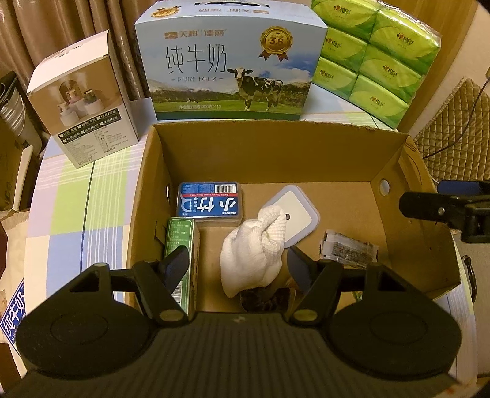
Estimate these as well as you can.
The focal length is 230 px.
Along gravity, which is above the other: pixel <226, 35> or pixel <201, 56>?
Pixel <226, 35>.

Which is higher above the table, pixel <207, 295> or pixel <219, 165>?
Pixel <219, 165>.

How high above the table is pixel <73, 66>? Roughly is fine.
18 cm.

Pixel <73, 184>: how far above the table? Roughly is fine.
0 cm.

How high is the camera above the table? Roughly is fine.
29 cm.

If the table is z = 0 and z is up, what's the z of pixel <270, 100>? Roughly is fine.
5 cm.

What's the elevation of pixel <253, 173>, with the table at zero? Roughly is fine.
3 cm.

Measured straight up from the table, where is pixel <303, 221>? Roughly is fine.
5 cm.

